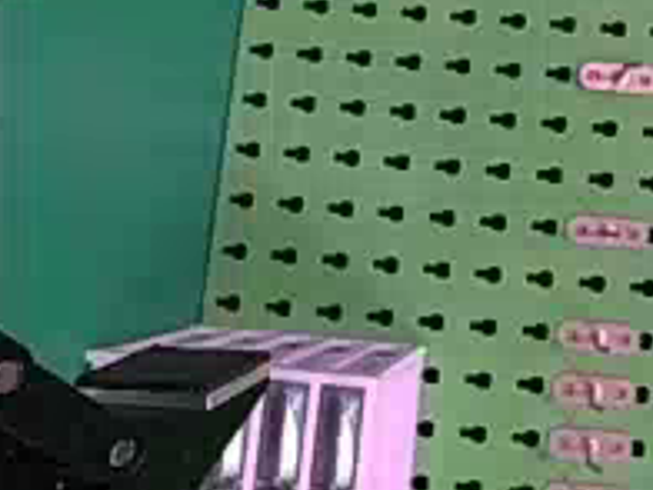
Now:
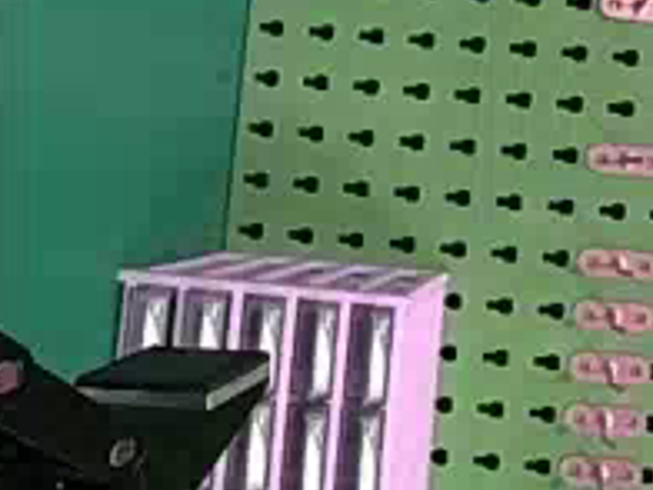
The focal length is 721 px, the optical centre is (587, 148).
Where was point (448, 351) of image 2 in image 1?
[424, 427]
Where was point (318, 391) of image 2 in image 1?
[284, 477]
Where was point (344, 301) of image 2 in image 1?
[314, 382]
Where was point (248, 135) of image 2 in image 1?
[228, 205]
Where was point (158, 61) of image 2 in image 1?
[135, 138]
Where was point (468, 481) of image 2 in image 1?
out of view
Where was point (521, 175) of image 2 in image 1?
[500, 246]
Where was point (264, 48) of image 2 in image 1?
[247, 120]
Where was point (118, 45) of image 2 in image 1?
[93, 124]
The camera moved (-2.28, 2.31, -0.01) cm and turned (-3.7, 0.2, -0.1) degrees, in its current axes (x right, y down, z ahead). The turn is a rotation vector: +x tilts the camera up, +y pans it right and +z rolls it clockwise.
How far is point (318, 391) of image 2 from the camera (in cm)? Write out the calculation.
Match in image 1: (284, 477)
Lens distortion: small
Corrected for the turn = (284, 477) rotated by (3.7, -0.2, 0.1) degrees = (289, 422)
Shift in y = 422 - 391 = 31 px
Pixels from centre = 422 - 148 = 274 px
Depth = (focal length * move down - pixels from centre * move ahead) / shift = (721 * 2.31 - 274 * (-0.01)) / 31 = (1665.51 - (-2.74)) / 31 = 1668.25 / 31 = 53.8 cm
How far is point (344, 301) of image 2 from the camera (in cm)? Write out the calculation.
Match in image 1: (314, 382)
Lens distortion: small
Corrected for the turn = (314, 382) rotated by (3.7, -0.2, 0.1) degrees = (316, 331)
Shift in y = 331 - 301 = 30 px
Pixels from centre = 331 - 148 = 183 px
Depth = (focal length * move down - pixels from centre * move ahead) / shift = (721 * 2.31 - 183 * (-0.01)) / 30 = (1665.51 - (-1.83)) / 30 = 1667.34 / 30 = 55.6 cm
